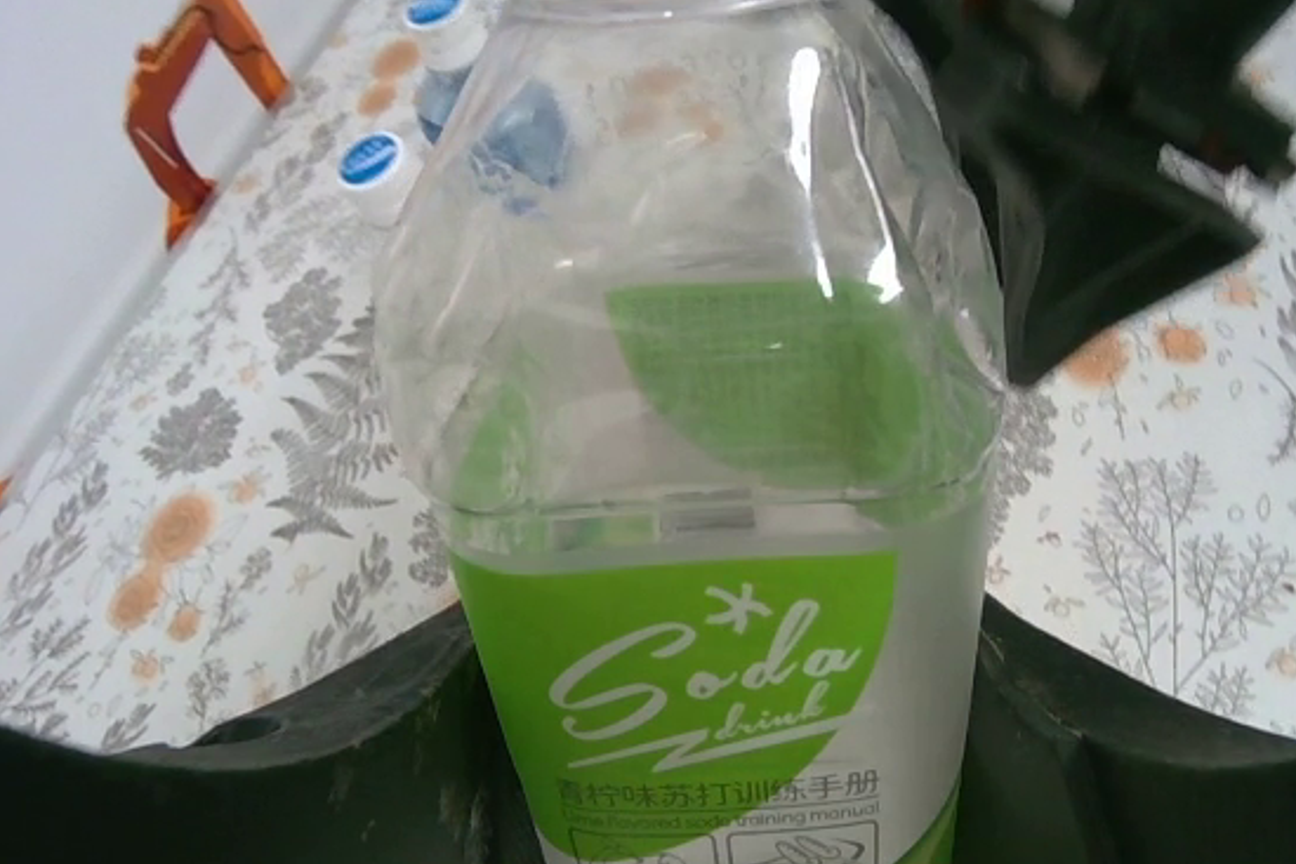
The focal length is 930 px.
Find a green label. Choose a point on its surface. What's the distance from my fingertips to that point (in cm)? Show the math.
Where the fingertips would meet: at (741, 561), depth ≈ 14.9 cm
Green label: at (639, 679), depth ≈ 8.2 cm
Ahead = object depth - fingertip depth = 8.2 - 14.9 = -6.7 cm
Right of the fingertips ≈ -1.0 cm
Down from the fingertips ≈ 0.2 cm
Total distance = sqrt(ahead^2 + right^2 + down^2) = sqrt((-6.7)^2 + (-1.0)^2 + 0.2^2) = 6.8 cm
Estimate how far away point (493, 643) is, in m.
0.085
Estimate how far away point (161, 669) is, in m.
0.456
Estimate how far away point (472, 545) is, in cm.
7.9
